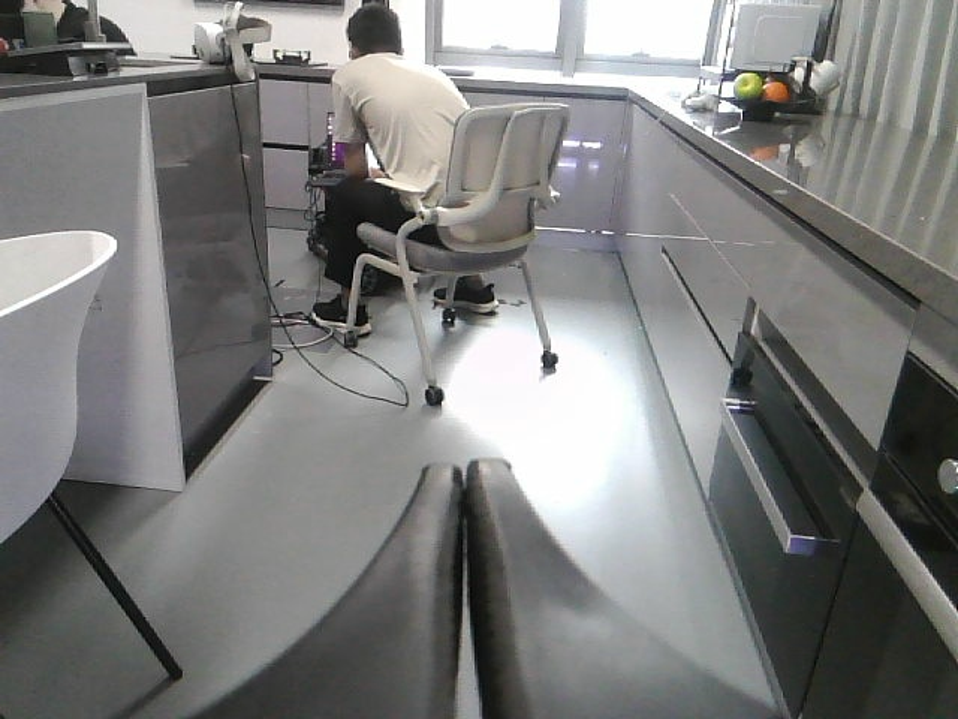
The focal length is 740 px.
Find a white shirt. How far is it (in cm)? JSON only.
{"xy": [400, 105], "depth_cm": 222.6}
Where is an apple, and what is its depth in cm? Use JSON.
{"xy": [746, 89], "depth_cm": 209.7}
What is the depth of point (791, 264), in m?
1.158
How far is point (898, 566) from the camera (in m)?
0.743
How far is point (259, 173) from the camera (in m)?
2.032
